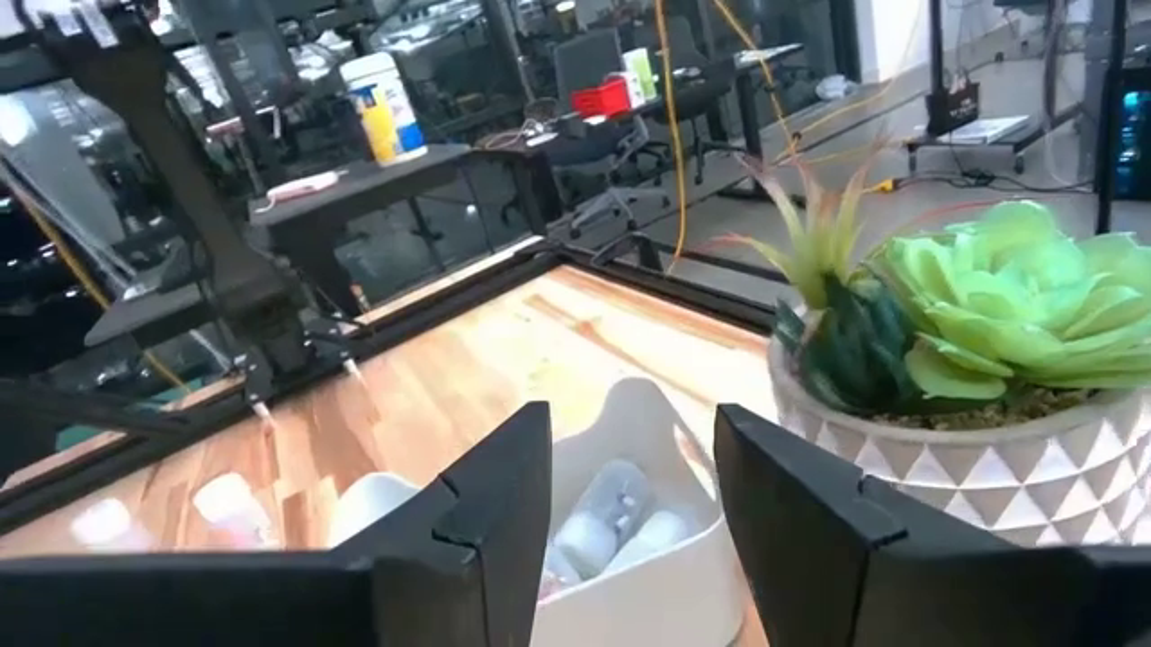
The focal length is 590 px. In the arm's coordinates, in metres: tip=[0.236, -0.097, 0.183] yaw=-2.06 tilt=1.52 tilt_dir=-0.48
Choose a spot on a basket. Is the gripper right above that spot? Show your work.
Basket: at (630, 486)
Spot straight below the gripper: below the picture
Gap right in the picture: about -0.037 m
Gap up in the picture: about 0.193 m
Picture right, in the arm's axes = (cos(yaw), sin(yaw)) = (cos(-2.06), sin(-2.06)) = (-0.470, -0.883)
Picture up, in the arm's axes = (-sin(yaw), cos(yaw)) = (0.883, -0.470)
Move = gap right * picture right + gap up * picture up = -0.037 * (-0.470, -0.883) + 0.193 * (0.883, -0.470) = (0.188, -0.058) m
Target = tip + move = (0.236, -0.097) + (0.188, -0.058) = (0.424, -0.155) m
Distance to move = sqrt(0.188^2 + (-0.058)^2) = 0.197 m
Lined up (within 0.02 m)? 0.197 >= 0.02, so no
